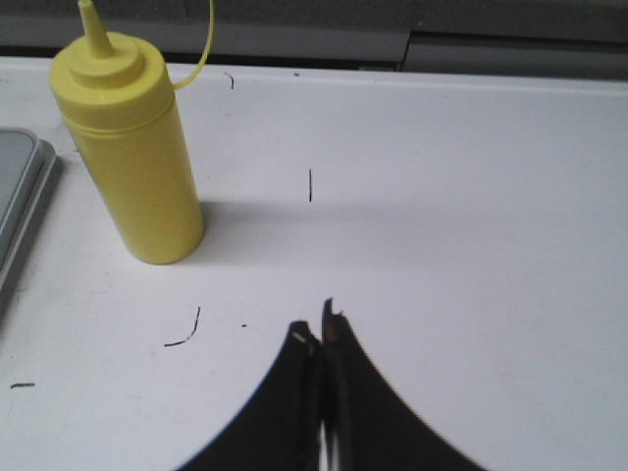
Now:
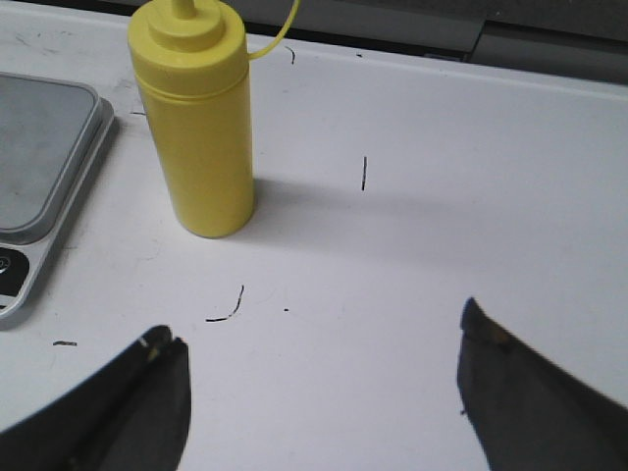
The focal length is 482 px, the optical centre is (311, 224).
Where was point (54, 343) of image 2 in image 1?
[11, 386]
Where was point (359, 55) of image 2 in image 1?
[296, 74]
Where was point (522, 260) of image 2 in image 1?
[464, 252]
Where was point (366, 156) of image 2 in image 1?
[311, 169]
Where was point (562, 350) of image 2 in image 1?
[509, 333]
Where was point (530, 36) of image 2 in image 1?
[453, 42]
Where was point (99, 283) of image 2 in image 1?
[53, 321]
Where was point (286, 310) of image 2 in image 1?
[243, 326]
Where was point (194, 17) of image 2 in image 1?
[112, 55]
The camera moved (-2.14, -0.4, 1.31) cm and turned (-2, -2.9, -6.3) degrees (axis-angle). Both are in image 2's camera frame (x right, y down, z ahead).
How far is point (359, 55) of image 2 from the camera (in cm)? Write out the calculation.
In image 1: (296, 74)
Lens distortion: small
Without the rotation = (296, 74) rotated by (2, 2.9, 6.3) degrees = (338, 56)
Parallax in x = 338 - 359 = -21 px
Pixels from centre = 338 - 311 = 27 px
Depth = (focal length · move right - pixels from centre · move ahead) / parallax = (482 · (-2.14) - 27 · 1.31) / (-21) = (-1031.48 - 35.37) / (-21) = -1066.85 / (-21) = 50.8 cm
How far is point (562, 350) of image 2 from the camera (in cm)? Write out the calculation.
In image 1: (509, 333)
Lens distortion: small
Without the rotation = (509, 333) rotated by (2, 2.9, 6.3) degrees = (524, 340)
Parallax in x = 524 - 562 = -38 px
Pixels from centre = 524 - 311 = 213 px
Depth = (focal length · move right - pixels from centre · move ahead) / parallax = (482 · (-2.14) - 213 · 1.31) / (-38) = (-1031.48 - 279.03) / (-38) = -1310.51 / (-38) = 34.5 cm
